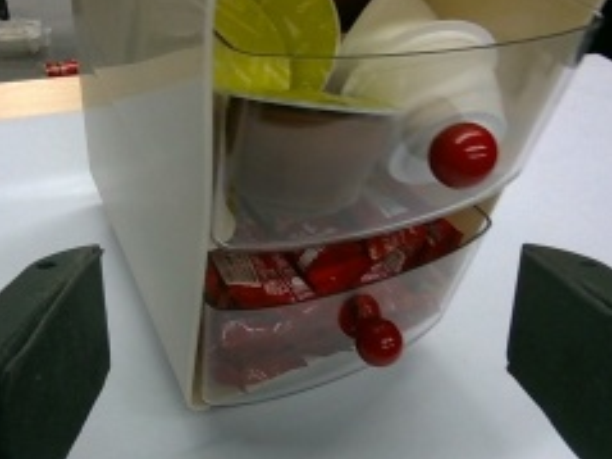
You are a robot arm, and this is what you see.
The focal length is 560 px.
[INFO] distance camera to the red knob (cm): 14
